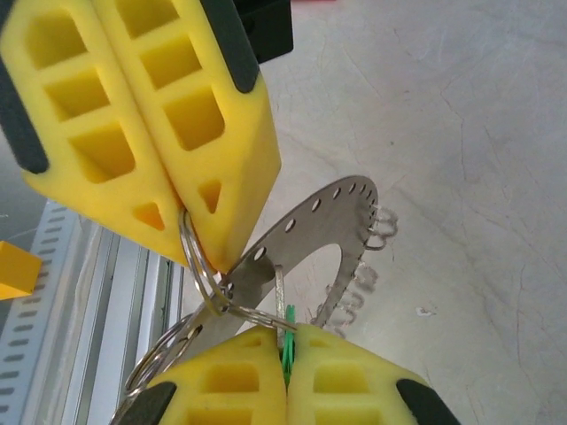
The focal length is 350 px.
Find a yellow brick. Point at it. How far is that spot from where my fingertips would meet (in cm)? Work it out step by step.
Where the fingertips would meet: at (285, 344), depth: about 9.3 cm
Yellow brick: at (20, 266), depth: about 27.4 cm
Ahead = object depth - fingertip depth = 27.4 - 9.3 = 18.1 cm
Right of the fingertips: about -20.7 cm
Down from the fingertips: about 0.7 cm
Distance = sqrt(ahead^2 + right^2 + down^2) = sqrt(18.1^2 + (-20.7)^2 + 0.7^2) = 27.5 cm
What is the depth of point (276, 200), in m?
0.280
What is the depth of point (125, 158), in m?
0.071
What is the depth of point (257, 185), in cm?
7.4
